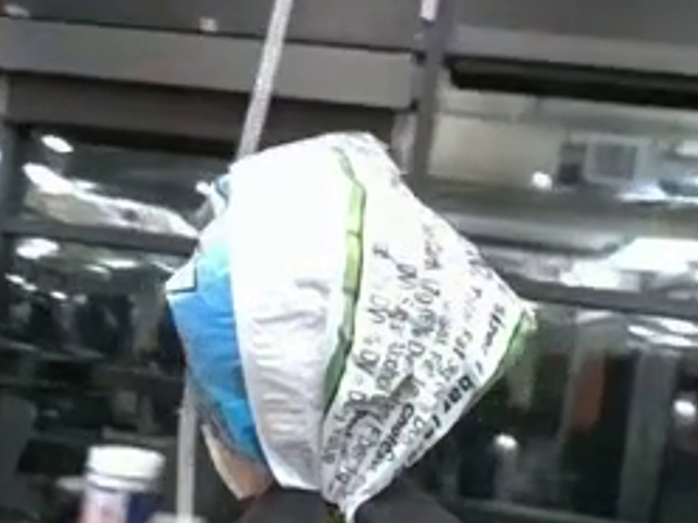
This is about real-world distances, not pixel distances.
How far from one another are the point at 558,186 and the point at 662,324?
2.173 feet

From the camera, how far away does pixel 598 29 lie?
3671 mm

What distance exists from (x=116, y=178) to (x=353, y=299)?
3.892 meters

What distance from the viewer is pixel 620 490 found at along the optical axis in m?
3.572

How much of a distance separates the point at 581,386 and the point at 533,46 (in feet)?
4.336

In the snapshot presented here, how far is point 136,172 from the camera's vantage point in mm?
3851

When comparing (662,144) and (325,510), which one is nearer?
(325,510)

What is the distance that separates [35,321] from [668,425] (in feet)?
8.399

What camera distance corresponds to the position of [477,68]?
146.32 inches

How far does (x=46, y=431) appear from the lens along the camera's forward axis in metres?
3.310

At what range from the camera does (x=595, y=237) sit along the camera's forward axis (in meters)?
3.695

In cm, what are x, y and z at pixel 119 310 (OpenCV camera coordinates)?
(-96.2, 20.6, 372.7)

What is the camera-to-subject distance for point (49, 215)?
12.469 ft

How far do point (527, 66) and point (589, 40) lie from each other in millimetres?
241

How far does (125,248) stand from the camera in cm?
378.9

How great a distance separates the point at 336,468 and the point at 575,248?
3.705 m

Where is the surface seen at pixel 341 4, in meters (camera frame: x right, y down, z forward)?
(-0.042, -1.018, 3.766)

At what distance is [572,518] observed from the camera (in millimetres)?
3572

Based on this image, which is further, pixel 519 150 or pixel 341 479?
pixel 519 150

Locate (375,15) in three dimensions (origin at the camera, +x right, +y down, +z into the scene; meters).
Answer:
(0.091, -0.967, 3.755)
